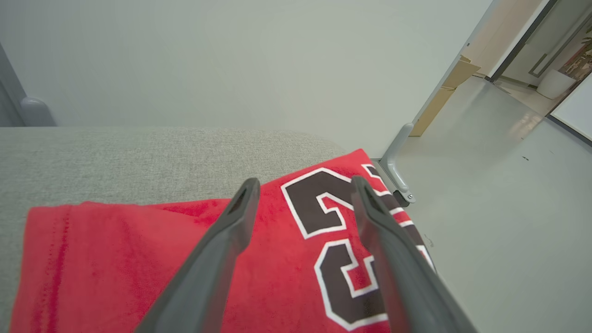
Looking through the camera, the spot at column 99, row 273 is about 4.2in away.
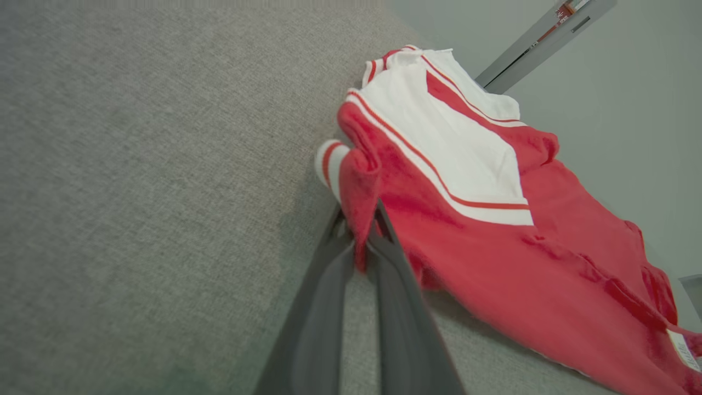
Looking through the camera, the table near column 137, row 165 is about 4.1in away.
